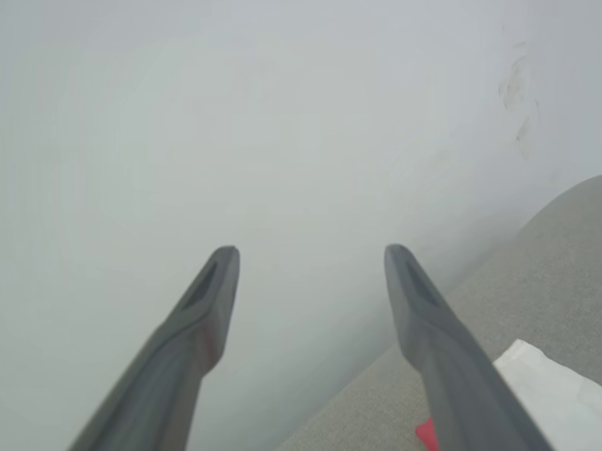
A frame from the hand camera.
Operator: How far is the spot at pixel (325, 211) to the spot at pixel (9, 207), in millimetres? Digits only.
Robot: 283
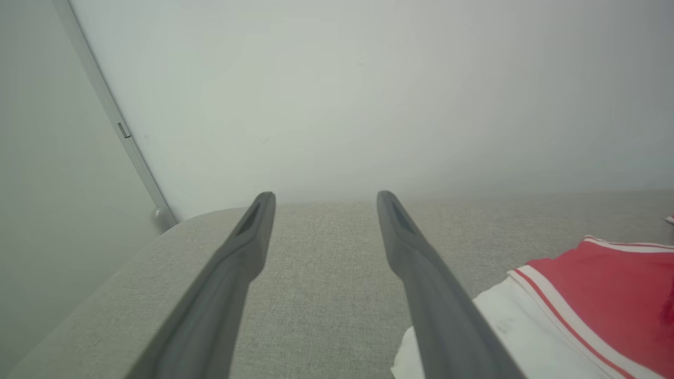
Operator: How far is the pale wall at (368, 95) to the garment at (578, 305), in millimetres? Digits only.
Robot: 390
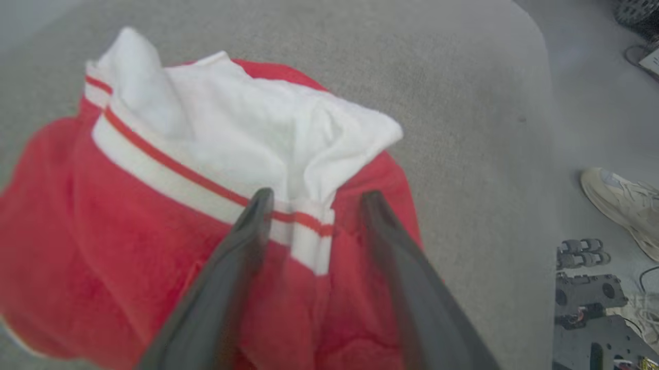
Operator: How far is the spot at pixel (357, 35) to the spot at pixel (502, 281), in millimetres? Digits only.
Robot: 256
